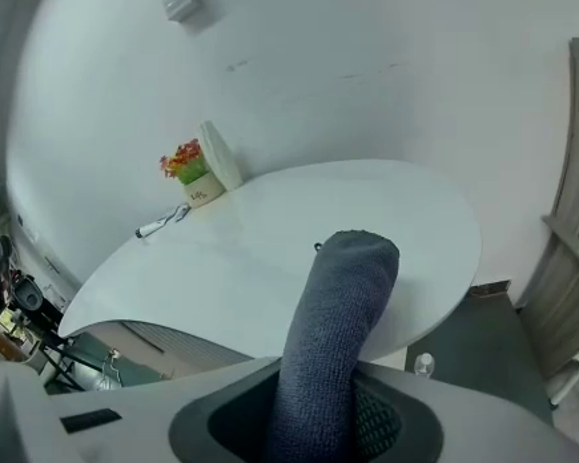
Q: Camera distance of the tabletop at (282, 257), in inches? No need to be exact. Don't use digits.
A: nine inches
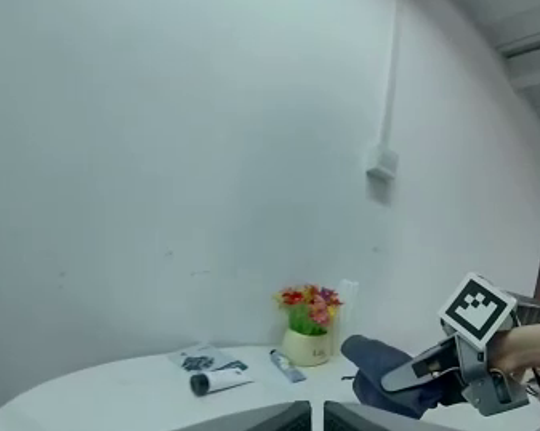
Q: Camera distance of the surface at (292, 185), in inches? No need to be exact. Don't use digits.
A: twenty-five inches
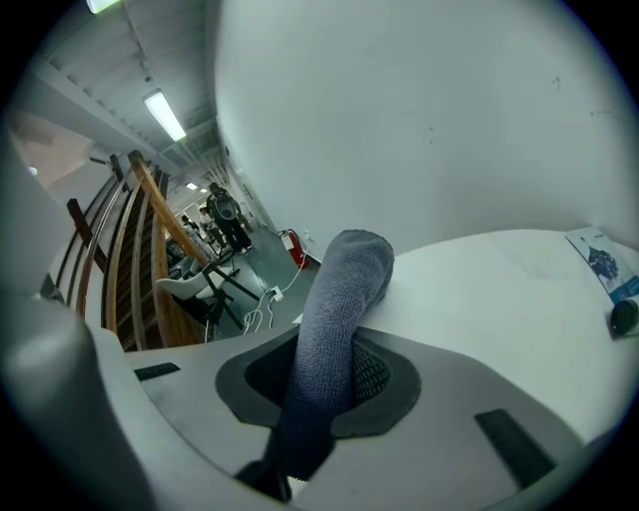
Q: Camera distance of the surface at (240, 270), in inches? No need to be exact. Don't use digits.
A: eighty-seven inches
